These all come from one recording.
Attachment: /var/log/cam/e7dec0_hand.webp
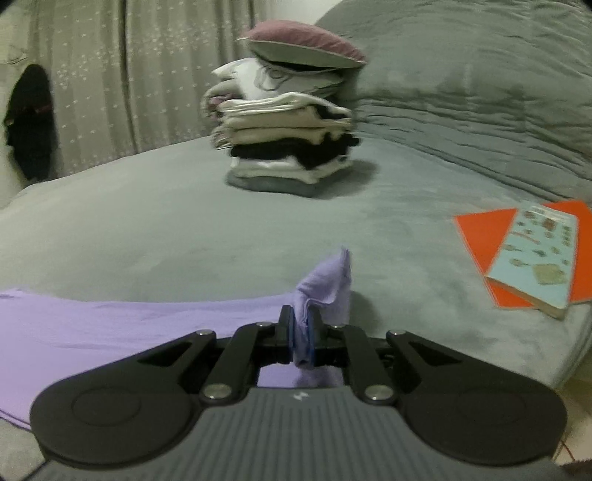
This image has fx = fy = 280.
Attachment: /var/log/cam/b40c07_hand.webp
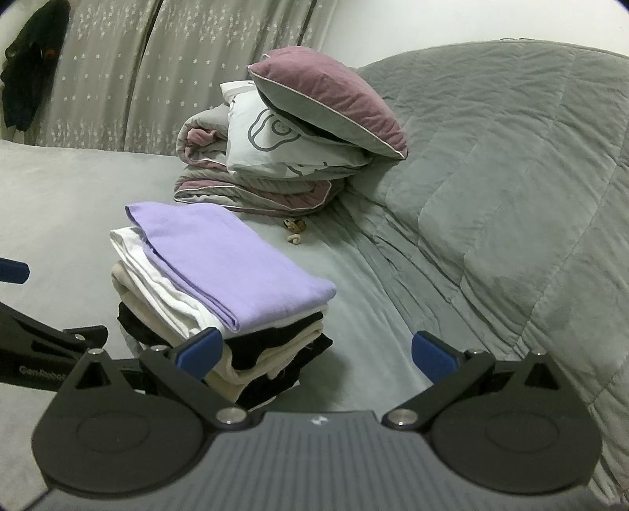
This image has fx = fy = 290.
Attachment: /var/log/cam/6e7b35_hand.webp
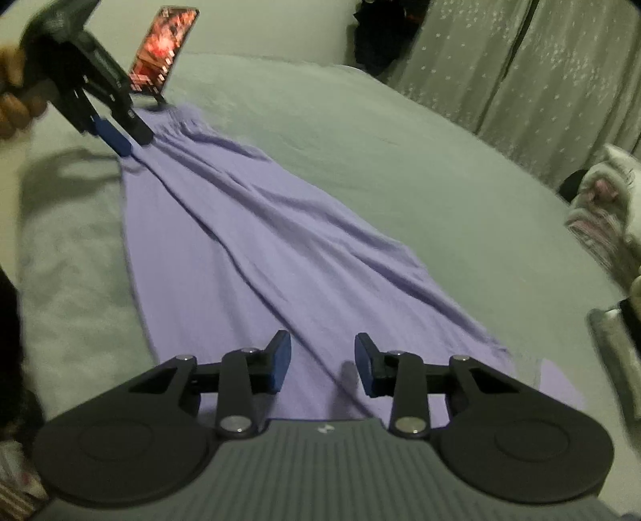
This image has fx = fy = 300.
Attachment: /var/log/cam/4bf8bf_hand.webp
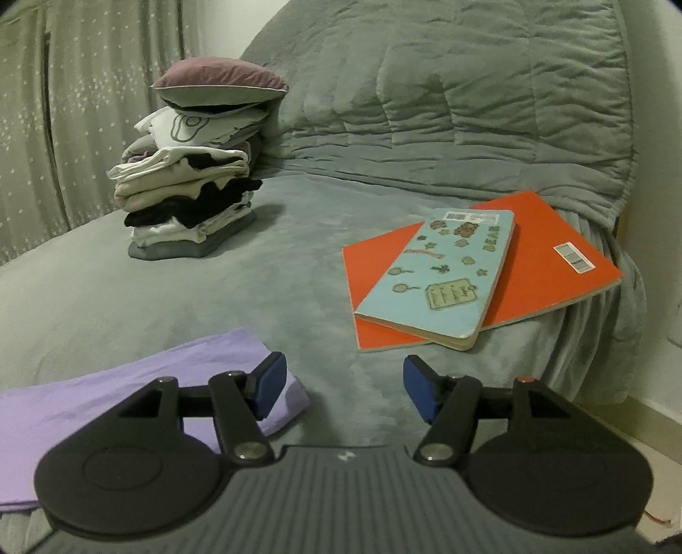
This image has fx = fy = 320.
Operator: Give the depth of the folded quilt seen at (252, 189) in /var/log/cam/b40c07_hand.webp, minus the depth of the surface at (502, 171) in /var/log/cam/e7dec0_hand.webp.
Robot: 16.5 inches
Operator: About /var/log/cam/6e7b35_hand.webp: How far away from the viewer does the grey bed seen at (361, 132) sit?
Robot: Approx. 21.2 inches
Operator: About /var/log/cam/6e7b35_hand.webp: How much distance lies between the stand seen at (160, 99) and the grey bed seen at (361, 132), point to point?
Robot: Approx. 14.5 inches
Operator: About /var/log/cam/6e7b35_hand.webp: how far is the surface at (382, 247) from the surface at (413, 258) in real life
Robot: Approx. 1.2 inches
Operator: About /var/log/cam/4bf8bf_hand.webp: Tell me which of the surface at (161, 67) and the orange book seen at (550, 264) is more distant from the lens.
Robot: The surface at (161, 67)
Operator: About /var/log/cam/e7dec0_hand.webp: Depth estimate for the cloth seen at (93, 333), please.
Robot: Approx. 7.2 inches
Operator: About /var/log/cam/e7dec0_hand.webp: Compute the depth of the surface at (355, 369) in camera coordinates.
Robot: Approx. 2.5 inches
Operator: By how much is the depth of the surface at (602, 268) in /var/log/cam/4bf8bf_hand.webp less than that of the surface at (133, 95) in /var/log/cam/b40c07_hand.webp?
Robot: 60.4 inches
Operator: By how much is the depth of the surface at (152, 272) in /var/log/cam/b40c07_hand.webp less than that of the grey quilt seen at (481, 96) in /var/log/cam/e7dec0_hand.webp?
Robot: 7.5 inches
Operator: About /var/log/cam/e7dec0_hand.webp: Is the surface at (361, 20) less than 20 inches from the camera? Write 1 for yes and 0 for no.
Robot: 0
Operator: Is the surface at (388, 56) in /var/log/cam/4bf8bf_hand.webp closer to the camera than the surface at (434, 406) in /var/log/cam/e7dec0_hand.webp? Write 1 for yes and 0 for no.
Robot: 0
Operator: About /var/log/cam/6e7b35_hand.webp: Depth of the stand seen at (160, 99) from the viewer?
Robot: Approx. 13.9 inches
